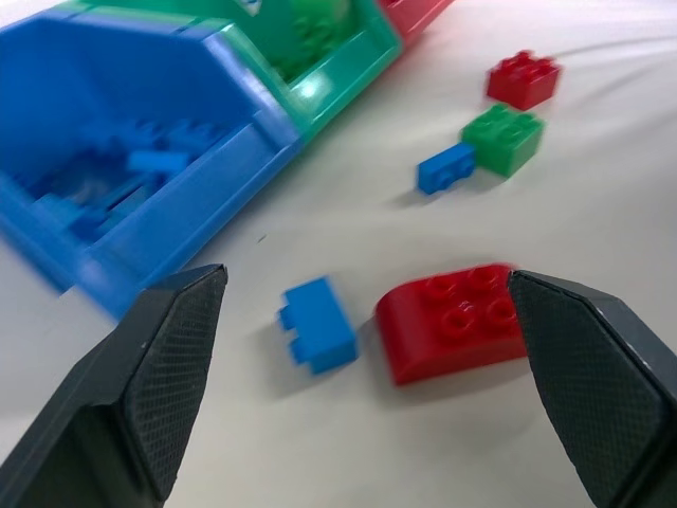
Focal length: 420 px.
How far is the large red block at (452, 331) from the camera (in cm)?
14.8
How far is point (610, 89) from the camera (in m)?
0.256
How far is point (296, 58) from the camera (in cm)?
29.9
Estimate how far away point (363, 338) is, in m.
0.161
